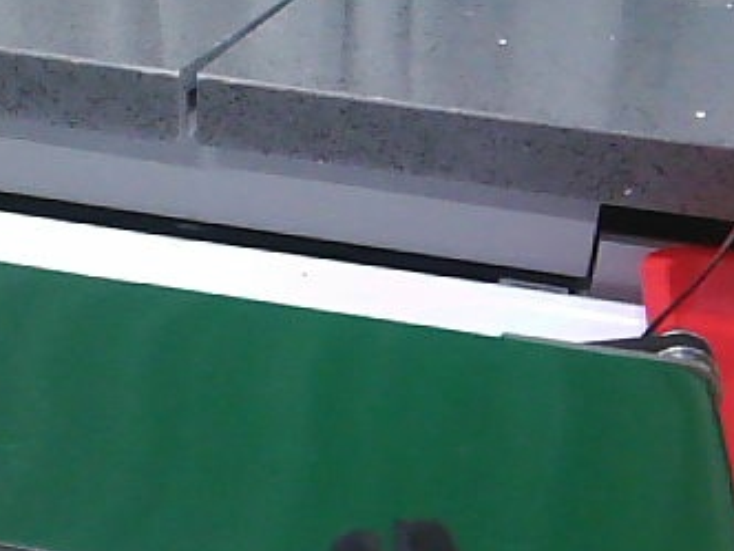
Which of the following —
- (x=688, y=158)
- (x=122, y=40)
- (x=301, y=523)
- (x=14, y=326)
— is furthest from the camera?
(x=122, y=40)

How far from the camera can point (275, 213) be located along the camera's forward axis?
0.613m

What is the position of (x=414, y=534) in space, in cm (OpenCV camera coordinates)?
(0.5, 2.7, 11.1)

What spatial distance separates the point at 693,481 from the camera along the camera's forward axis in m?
0.321

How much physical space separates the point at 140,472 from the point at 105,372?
0.186ft

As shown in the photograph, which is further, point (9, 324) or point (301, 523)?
point (9, 324)

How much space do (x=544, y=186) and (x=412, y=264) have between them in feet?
0.302

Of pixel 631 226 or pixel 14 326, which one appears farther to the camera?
pixel 631 226

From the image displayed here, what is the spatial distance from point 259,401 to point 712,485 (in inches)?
5.51

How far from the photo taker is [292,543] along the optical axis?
28.2 centimetres

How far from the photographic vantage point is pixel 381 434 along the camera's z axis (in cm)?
33.1

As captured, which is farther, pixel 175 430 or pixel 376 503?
pixel 175 430

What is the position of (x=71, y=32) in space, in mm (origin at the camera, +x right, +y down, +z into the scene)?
(-168, -138, 629)

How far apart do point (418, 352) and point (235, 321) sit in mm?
67

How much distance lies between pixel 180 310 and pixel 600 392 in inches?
5.92

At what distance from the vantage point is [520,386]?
0.362 m

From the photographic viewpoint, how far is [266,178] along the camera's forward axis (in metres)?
0.600

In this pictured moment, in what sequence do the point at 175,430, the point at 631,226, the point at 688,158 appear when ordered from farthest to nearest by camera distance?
the point at 631,226 > the point at 688,158 > the point at 175,430

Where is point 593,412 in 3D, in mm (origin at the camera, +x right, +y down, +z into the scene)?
(74, 45, 351)

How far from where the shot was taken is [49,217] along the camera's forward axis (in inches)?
25.23

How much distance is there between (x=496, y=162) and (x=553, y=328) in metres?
0.090

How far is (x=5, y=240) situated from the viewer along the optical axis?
0.600 meters

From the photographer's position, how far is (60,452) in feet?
1.016
